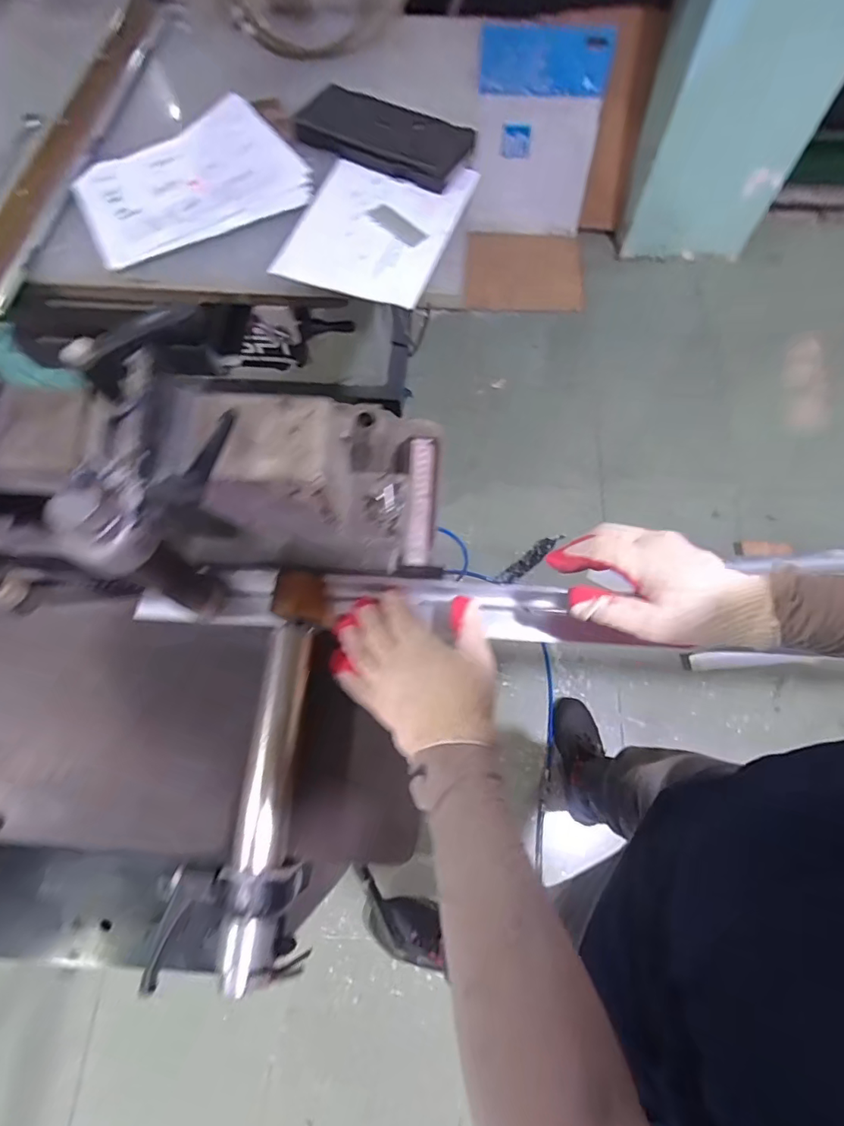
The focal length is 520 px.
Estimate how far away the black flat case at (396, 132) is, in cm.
78.4
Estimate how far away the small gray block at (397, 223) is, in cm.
73.7
